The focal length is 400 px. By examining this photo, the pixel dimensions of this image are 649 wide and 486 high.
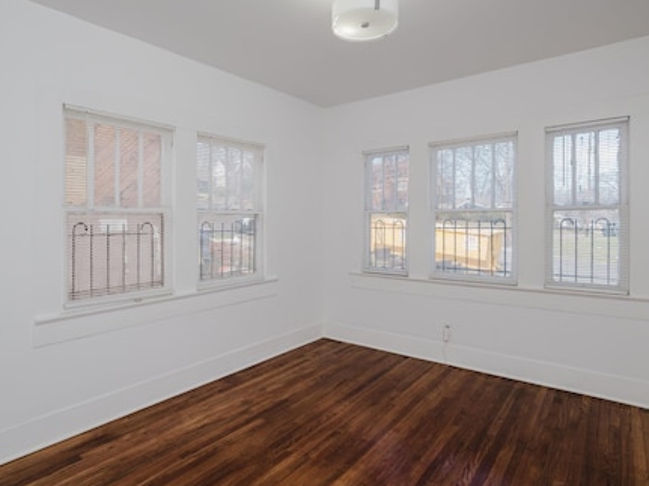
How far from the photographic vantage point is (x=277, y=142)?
4.33 m

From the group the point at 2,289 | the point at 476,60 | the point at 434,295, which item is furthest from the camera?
the point at 434,295

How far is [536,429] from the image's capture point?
2.87 m

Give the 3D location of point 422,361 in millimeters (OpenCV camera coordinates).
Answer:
(1009, 1229, 4197)

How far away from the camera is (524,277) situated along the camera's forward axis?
3.71 meters

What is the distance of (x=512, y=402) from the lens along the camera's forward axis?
129 inches

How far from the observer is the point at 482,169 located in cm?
399

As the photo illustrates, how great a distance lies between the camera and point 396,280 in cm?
449

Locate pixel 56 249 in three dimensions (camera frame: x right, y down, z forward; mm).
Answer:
(-1817, 38, 2641)

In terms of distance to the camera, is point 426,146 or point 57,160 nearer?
point 57,160

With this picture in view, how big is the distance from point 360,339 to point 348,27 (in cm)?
343

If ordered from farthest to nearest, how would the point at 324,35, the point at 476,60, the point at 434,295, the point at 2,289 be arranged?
the point at 434,295, the point at 476,60, the point at 324,35, the point at 2,289

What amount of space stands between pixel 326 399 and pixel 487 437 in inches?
47.8

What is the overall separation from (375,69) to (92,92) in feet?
7.89

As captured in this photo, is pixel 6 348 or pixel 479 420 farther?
pixel 479 420

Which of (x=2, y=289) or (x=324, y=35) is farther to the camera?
(x=324, y=35)

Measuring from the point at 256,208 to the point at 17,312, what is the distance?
228cm

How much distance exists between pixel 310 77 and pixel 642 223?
3101 millimetres

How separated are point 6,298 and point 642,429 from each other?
170 inches

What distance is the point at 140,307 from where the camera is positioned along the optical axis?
3.11m

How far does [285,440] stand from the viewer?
269 centimetres

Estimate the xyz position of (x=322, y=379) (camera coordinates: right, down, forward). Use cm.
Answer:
(-2, 125, 369)

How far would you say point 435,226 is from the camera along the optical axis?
4.29m
